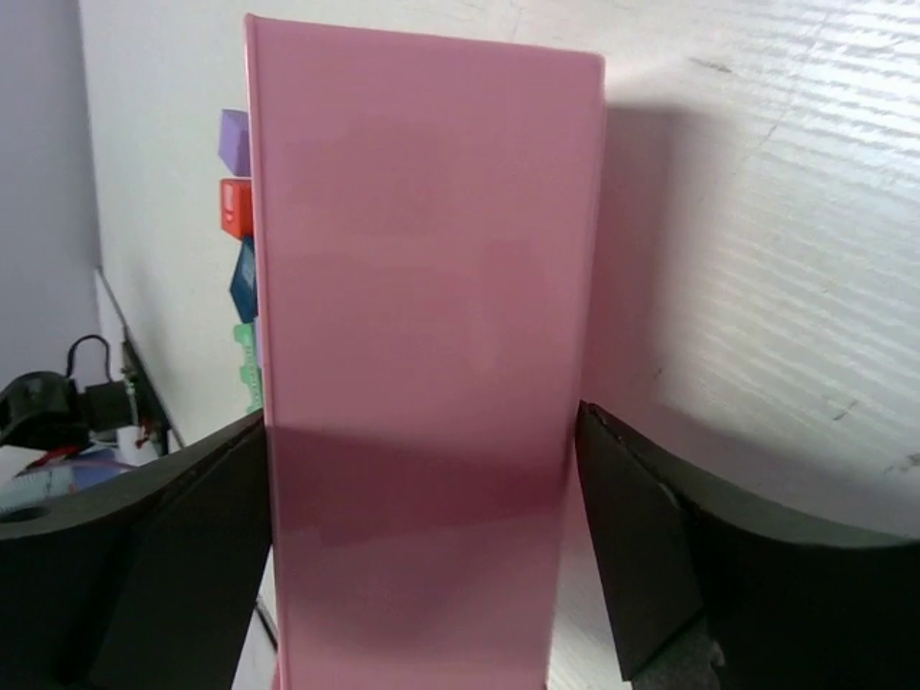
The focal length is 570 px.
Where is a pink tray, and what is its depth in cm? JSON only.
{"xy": [426, 168], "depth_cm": 11.4}
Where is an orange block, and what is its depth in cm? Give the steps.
Position in the image: (235, 190)
Endpoints: (236, 178), (236, 237)
Span in the image = 237 − 178 = 59 px
True span ≈ 3.1 cm
Distance = focal length × true span ÷ span in the image = 570 × 3.1 ÷ 59 = 29.9 cm
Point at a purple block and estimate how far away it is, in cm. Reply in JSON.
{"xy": [235, 121], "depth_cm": 32.9}
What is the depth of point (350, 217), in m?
0.12
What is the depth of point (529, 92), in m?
0.11
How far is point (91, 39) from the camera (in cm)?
67.2
